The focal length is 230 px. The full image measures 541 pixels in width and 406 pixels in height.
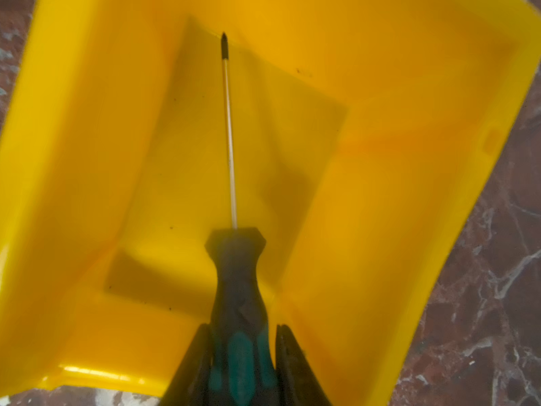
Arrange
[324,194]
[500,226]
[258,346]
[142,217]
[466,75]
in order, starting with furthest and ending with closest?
1. [500,226]
2. [324,194]
3. [142,217]
4. [466,75]
5. [258,346]

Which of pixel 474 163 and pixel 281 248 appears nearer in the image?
pixel 474 163

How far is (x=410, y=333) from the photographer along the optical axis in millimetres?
87

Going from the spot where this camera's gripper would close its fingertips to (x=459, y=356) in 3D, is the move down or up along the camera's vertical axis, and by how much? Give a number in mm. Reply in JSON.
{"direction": "down", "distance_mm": 67}

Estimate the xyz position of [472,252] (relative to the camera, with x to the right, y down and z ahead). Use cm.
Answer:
(15.2, 3.5, 19.2)

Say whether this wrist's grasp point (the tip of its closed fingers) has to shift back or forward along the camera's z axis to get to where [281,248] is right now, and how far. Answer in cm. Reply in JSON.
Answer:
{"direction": "forward", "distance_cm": 5.0}

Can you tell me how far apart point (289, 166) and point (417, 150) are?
61 millimetres

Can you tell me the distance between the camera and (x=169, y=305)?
12.8cm

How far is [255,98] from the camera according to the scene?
0.415 ft

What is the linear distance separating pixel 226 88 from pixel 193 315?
124 mm

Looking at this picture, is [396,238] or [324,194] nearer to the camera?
[396,238]

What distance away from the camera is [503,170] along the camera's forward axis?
18.8cm

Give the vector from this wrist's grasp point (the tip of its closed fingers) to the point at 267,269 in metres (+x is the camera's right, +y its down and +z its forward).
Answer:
(0.008, -0.012, 0.049)

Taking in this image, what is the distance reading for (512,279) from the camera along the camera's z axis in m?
0.21

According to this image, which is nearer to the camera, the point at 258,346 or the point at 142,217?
the point at 258,346

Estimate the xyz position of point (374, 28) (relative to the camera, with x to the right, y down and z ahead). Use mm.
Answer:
(37, -59, 88)

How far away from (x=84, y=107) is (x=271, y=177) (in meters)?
0.10

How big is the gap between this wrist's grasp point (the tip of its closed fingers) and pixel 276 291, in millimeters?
55

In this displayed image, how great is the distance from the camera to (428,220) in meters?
0.09

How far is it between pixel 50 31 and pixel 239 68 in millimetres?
88

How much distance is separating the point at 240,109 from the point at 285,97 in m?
0.03

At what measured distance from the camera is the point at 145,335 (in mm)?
109

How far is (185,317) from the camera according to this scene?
0.13m

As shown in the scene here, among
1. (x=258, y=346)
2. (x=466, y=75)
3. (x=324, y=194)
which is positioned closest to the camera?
(x=258, y=346)

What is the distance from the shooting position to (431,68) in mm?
98

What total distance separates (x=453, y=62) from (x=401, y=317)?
0.290 ft

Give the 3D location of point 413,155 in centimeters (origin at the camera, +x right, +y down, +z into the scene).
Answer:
(5.7, -1.8, 10.1)
